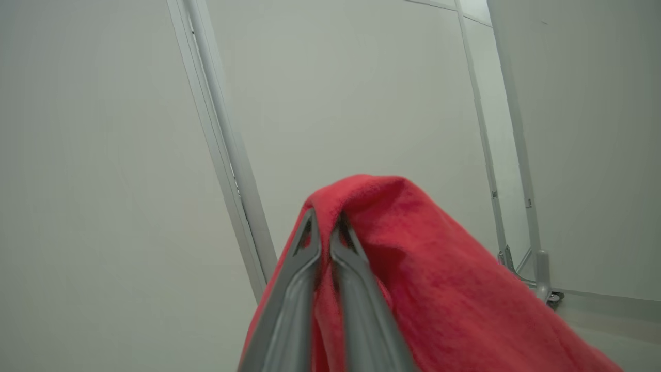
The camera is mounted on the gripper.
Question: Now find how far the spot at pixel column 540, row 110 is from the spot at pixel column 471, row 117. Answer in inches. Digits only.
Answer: 10.2

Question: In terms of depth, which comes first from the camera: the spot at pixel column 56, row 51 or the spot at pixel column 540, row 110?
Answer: spot at pixel column 56, row 51

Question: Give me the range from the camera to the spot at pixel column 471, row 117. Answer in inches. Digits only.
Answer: 38.1

